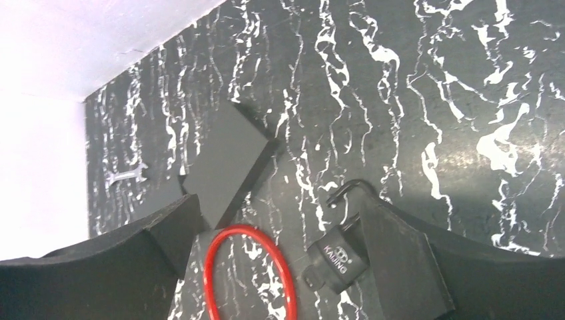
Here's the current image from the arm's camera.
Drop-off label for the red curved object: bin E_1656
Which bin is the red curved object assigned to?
Bin E_1656
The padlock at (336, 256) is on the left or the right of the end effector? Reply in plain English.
From what I can see, right.
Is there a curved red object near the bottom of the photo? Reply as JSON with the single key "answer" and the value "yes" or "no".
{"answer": "yes"}
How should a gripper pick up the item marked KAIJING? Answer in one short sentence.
Grip its solid body firmly from opposite sides and lift it straight up.
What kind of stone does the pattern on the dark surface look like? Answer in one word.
Marble
